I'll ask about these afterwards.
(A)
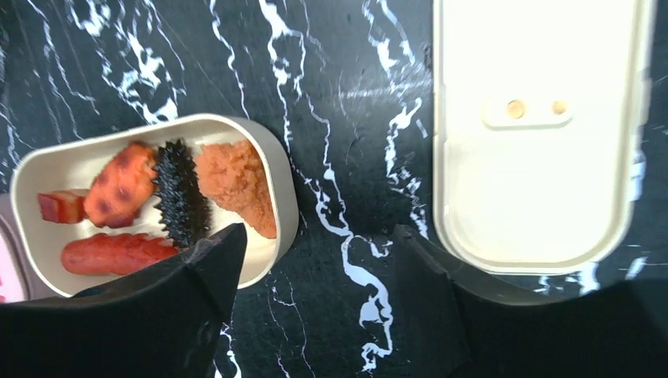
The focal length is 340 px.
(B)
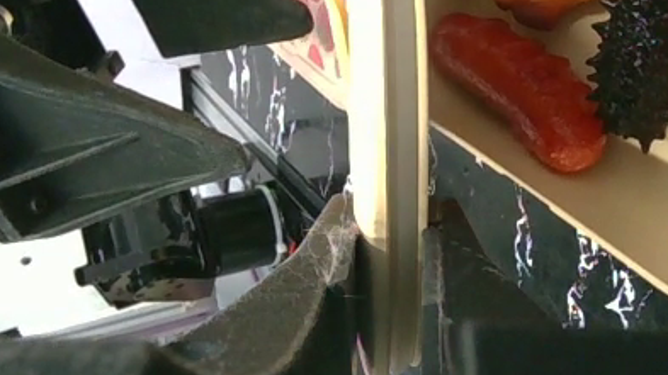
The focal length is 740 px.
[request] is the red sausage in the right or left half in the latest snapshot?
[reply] right
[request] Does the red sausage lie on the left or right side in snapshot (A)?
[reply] left
